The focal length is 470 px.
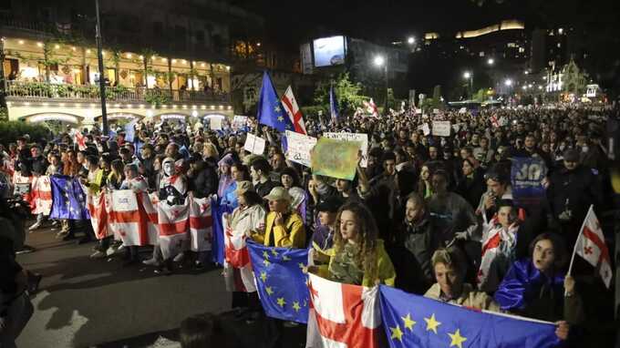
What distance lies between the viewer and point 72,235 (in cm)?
966

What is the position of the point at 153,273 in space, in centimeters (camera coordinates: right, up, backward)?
(-241, -154, -729)

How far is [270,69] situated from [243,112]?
6.50 metres

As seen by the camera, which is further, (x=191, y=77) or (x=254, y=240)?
(x=191, y=77)

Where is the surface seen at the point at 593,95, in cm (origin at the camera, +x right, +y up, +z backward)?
(4021, 1120, -6712)

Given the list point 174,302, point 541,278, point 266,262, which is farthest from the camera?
point 174,302

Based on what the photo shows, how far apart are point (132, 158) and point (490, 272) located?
8.54 meters

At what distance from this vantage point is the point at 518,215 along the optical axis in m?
4.62

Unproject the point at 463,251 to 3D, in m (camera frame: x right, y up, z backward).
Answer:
(1.54, -0.78, -4.75)

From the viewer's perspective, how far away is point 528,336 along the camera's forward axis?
3.04 meters

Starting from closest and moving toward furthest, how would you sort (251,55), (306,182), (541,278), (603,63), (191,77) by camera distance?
(603,63) < (541,278) < (306,182) < (191,77) < (251,55)

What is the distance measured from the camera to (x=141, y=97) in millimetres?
33562

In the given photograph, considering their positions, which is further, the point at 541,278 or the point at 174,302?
the point at 174,302

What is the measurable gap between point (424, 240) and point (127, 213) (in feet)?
17.5

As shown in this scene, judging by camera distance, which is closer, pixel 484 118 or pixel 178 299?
pixel 178 299

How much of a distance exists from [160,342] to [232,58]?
140 ft

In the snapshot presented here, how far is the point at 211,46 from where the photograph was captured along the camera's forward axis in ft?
148

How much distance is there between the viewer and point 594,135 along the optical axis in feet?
34.1

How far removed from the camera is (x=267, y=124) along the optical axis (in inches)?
357

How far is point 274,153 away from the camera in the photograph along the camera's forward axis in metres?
9.12

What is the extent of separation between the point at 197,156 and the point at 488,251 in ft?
19.3

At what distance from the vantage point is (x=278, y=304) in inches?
193

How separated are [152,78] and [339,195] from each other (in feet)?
113
